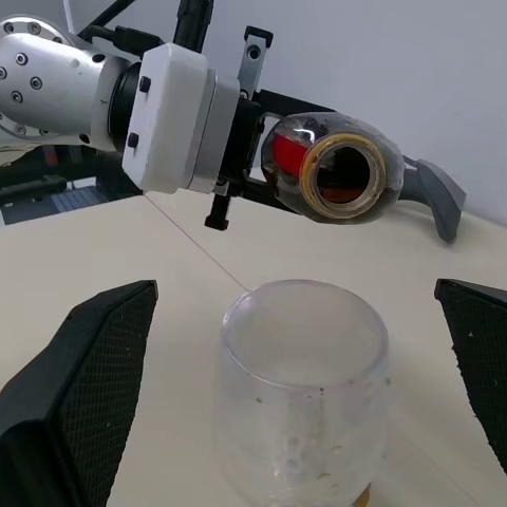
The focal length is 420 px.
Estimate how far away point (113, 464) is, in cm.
7.5
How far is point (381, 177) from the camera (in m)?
0.138
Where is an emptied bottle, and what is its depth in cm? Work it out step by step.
Position in the image: (330, 166)
Edges: (330, 222), (334, 113)
Span in the image = √((334 − 330)² + (222 − 113)²) = 109 px
Physical span ≈ 4.1 cm
Depth = focal length × physical span ÷ span in the image = 420 × 4.1 ÷ 109 = 15.8 cm
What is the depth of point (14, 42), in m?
0.184
